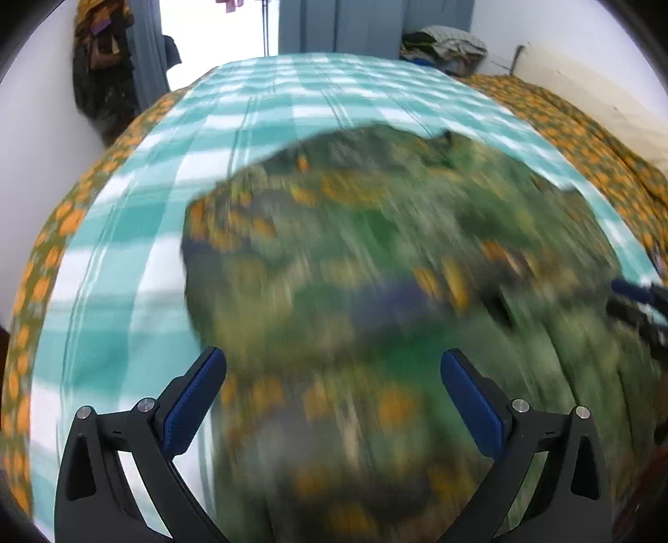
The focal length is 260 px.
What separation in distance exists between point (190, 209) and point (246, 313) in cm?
14.6

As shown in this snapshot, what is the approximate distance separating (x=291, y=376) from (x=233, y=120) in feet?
1.628

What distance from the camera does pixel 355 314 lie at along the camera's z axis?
167 millimetres

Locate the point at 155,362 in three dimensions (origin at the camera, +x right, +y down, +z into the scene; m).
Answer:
(-0.141, 0.069, 0.164)

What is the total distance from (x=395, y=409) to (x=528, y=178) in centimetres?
42.5

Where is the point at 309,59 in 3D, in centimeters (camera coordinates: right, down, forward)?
(-11.0, -114.9, 98.0)

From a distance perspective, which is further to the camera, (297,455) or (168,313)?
(168,313)

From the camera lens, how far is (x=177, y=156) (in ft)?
1.113

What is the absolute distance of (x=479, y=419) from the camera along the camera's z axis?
67 mm

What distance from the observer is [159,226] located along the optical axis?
24.7 cm

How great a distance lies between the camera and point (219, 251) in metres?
0.192

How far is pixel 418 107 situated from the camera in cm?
53.3

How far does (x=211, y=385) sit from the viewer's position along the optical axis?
0.303 feet

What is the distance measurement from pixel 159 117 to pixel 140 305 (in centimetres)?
63.4

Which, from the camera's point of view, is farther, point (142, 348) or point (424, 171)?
point (424, 171)

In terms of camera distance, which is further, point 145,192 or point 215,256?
point 145,192

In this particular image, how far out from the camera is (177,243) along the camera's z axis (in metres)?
0.235
